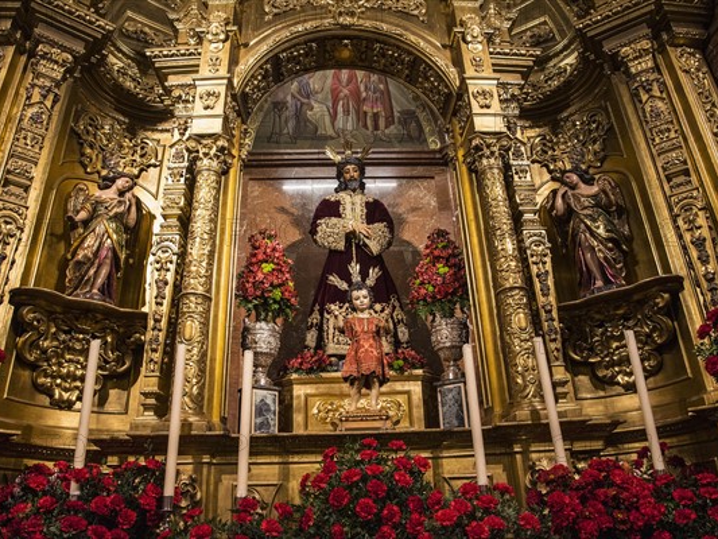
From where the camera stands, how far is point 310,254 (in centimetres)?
931

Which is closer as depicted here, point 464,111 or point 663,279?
point 663,279

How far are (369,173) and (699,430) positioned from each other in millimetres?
6263

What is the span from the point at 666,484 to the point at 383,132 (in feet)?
27.1

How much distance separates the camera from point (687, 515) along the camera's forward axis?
3.38 meters

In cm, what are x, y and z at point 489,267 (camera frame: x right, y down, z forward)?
(147, -2, 678)

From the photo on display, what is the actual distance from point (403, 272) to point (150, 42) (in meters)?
5.02

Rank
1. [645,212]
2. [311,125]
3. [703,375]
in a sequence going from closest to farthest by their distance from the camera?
[703,375], [645,212], [311,125]

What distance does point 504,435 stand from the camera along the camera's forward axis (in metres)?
5.60

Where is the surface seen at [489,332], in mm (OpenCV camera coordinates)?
(1401, 672, 6478)

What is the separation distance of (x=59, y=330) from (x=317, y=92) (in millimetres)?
6686

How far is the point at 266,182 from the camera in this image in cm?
996

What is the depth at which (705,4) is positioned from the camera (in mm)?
7088

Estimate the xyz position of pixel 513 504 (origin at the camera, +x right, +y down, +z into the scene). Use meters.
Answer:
(0.95, 1.44, 3.69)

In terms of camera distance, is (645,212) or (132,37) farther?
(132,37)

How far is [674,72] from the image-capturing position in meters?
6.99

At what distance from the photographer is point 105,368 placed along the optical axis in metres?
6.40

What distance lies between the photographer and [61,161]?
6.99 meters

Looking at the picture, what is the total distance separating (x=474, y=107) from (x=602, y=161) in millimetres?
1783

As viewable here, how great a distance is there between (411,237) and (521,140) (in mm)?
2423

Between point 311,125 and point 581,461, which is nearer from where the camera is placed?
point 581,461

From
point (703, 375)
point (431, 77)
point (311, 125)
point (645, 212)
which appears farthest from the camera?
point (311, 125)

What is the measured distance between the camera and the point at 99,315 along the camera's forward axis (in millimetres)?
6327
